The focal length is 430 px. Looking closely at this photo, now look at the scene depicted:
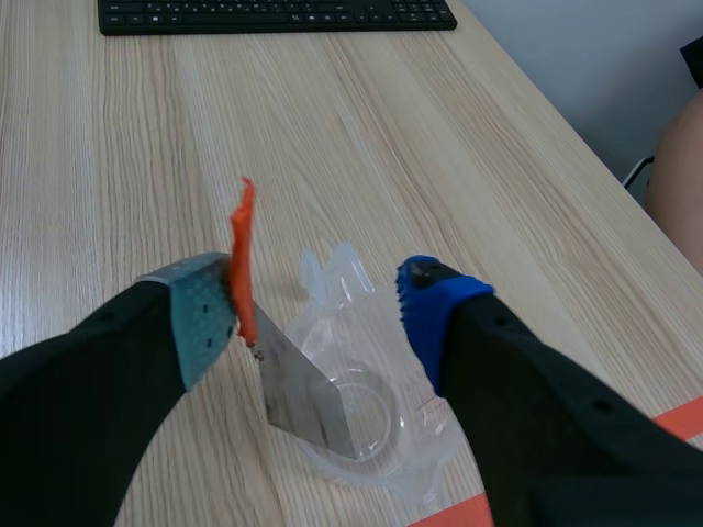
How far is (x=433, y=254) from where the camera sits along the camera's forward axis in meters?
0.359

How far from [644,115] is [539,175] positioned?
41.7cm

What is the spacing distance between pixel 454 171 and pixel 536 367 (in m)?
0.360

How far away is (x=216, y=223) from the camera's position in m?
0.344

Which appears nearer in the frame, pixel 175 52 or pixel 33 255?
pixel 33 255

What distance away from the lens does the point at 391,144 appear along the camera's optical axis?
42.7 centimetres

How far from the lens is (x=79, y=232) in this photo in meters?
0.321

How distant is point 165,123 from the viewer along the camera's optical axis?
1.301 ft

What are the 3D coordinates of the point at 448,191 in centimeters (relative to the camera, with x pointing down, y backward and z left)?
(-6.5, -40.2, -8.5)

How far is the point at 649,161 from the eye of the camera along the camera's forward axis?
623 mm

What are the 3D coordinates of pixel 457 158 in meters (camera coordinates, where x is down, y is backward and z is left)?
(-0.103, -0.429, -0.100)

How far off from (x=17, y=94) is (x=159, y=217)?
201mm

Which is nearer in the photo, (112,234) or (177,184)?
(112,234)

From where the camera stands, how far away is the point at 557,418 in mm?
74

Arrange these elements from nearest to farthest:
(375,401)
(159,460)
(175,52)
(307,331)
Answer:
(159,460), (375,401), (307,331), (175,52)

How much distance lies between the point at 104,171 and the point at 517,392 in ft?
1.237

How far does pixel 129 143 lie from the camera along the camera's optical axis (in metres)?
0.377
